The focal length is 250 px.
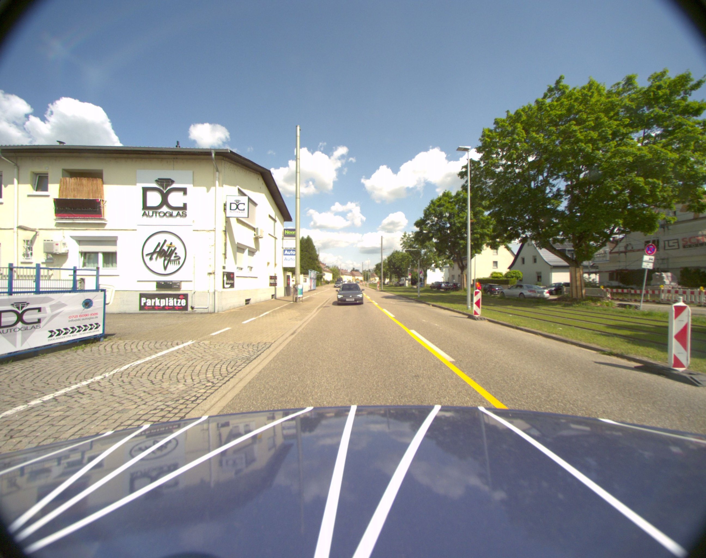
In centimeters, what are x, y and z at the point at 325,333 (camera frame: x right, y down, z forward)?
(-96, 170, 813)

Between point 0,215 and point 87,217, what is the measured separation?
4.04m

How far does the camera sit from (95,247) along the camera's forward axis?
11398mm

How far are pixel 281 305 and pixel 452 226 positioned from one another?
25.1 m

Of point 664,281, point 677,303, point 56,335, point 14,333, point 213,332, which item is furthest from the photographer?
point 664,281

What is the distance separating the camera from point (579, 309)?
1428cm

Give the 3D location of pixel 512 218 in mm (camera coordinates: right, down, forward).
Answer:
(12215, -4883, 19172)

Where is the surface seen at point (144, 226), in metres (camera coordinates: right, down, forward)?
(-9.48, -2.49, 11.21)

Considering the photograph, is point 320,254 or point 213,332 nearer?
point 213,332

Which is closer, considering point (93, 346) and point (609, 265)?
point (93, 346)

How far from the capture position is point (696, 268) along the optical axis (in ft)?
65.9

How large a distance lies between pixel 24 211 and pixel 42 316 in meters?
11.4

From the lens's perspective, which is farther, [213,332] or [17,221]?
[17,221]

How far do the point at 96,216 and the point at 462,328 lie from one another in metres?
16.0

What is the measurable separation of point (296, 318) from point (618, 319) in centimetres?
1425

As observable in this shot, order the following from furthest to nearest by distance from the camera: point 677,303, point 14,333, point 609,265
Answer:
point 609,265 → point 677,303 → point 14,333

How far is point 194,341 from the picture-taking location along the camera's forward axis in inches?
268

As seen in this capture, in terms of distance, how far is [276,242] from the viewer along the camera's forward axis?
780 inches

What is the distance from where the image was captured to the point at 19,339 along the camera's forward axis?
14.8ft

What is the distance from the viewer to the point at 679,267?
856 inches

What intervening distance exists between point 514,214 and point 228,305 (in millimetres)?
19779

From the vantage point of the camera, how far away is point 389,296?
24.9 metres

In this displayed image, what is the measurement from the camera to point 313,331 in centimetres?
847
